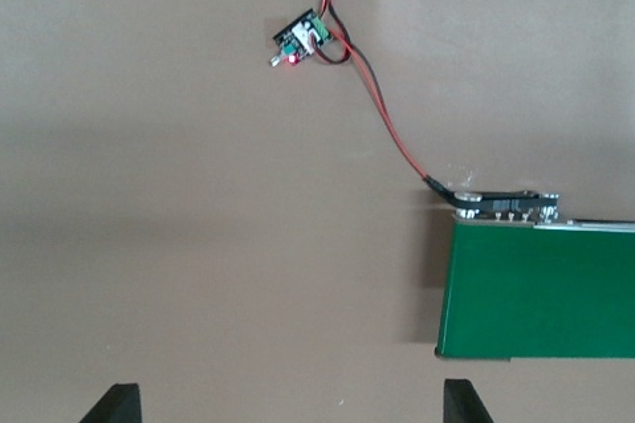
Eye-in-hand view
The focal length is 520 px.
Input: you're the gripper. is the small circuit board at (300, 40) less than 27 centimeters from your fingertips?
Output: no
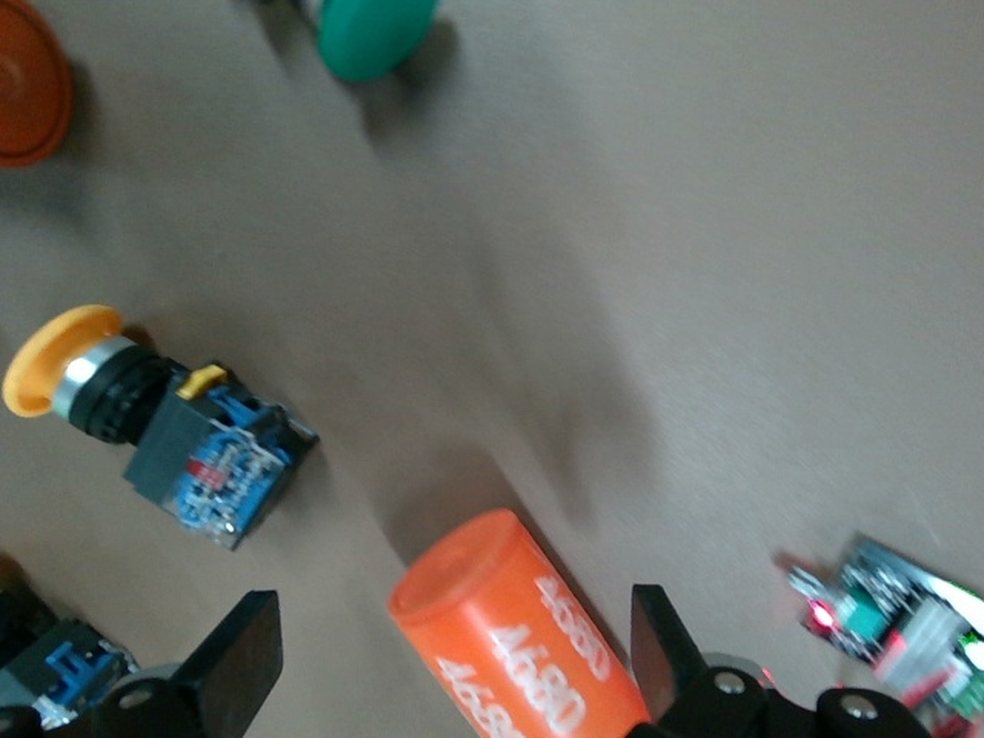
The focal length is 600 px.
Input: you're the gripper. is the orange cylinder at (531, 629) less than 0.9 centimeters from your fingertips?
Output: no
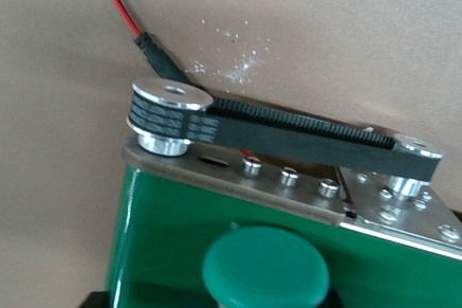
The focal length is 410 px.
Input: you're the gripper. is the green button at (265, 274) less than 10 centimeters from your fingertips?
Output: yes
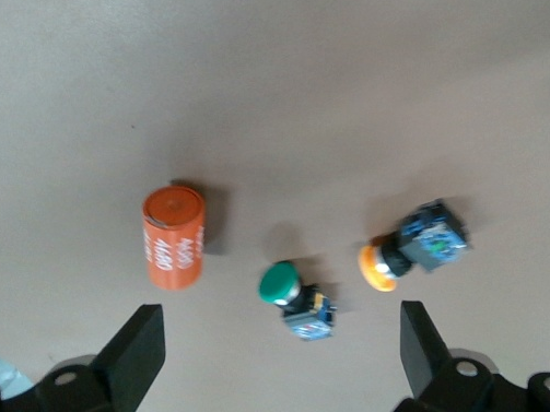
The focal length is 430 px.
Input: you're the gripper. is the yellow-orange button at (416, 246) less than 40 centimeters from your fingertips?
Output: yes
